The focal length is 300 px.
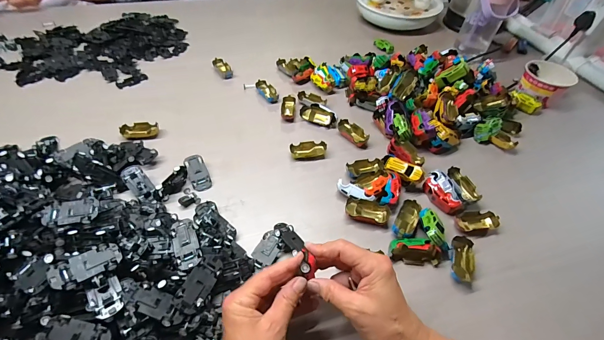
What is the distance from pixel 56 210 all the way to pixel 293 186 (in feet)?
1.03

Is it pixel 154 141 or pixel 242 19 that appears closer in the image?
pixel 154 141

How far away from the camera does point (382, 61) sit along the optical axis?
0.63m

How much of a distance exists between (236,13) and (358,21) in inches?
15.27

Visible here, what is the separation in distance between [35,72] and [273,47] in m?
0.54

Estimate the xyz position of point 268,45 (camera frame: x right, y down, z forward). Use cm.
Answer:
(-9.0, -32.8, 78.4)

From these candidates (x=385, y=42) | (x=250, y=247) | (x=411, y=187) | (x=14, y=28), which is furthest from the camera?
(x=14, y=28)

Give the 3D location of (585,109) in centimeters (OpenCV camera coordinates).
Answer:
(63.9, -13.6, 66.8)

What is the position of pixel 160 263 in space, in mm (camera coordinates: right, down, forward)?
(-174, 116, 365)

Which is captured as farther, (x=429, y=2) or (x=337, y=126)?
(x=429, y=2)

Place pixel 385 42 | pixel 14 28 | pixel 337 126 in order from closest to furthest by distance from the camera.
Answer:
pixel 337 126 → pixel 385 42 → pixel 14 28

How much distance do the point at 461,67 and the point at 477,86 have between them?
3.92 inches

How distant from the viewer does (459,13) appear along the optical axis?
865 millimetres

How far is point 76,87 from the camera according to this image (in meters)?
0.64

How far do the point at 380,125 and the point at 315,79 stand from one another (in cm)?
18.2

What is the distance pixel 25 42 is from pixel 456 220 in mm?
1035

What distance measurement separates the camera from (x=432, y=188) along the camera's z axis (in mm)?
469

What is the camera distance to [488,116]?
0.60 meters

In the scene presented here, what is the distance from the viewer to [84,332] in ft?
0.96

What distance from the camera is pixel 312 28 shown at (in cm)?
87.6

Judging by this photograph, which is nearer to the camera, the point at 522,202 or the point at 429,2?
the point at 522,202

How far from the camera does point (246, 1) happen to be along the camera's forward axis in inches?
41.69

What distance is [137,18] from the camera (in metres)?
0.80
